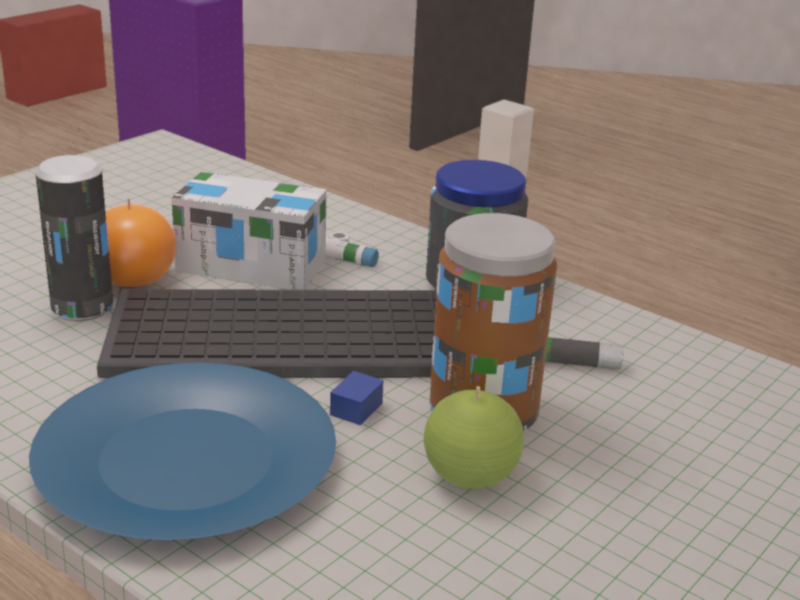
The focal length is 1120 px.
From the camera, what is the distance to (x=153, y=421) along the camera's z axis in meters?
0.83

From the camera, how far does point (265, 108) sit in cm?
381.6

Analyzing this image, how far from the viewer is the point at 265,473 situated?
0.78 meters

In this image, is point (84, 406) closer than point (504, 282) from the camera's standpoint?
No

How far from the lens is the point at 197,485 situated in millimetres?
762

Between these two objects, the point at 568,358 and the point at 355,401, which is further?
the point at 568,358

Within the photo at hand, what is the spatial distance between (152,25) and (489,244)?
1.93 m

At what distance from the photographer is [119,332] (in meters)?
0.92

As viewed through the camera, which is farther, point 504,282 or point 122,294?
point 122,294

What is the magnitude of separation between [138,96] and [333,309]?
182.2 cm

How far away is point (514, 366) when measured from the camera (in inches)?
31.45

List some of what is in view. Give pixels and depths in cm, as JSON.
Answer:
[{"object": "plate", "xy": [182, 451], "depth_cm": 79.6}, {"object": "battery", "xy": [584, 353], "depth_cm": 92.1}]

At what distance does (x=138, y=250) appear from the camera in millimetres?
978

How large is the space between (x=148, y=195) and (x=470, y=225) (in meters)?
0.52

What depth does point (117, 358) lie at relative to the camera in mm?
883

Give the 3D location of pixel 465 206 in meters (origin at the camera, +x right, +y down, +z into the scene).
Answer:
(0.057, -0.082, 0.982)

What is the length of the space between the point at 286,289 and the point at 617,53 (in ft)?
11.91

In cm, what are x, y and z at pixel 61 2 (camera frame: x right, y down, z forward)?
(-136.8, -120.2, 452.5)
